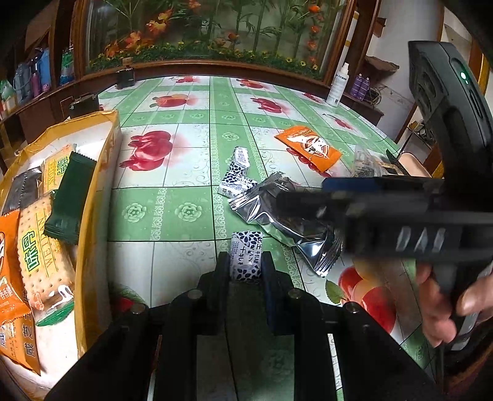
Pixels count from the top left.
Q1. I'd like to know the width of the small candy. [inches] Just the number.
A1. 0.8

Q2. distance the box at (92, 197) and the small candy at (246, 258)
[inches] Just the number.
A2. 4.2

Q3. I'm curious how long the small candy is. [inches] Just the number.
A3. 1.3

